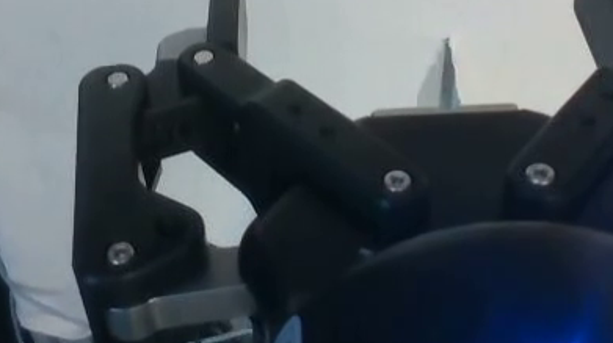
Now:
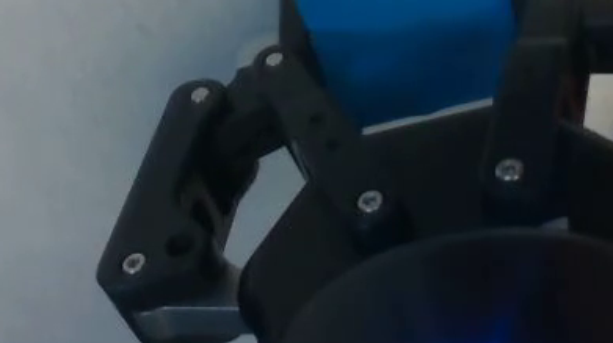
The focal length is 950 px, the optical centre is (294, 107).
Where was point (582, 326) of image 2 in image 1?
on the gripper
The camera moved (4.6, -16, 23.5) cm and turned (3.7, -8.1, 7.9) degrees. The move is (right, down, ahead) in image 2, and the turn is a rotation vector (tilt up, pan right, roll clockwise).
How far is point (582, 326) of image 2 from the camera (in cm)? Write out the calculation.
Same point in image 1: it moves with the camera, so can't triangulate
Depth ~ 10.9 cm
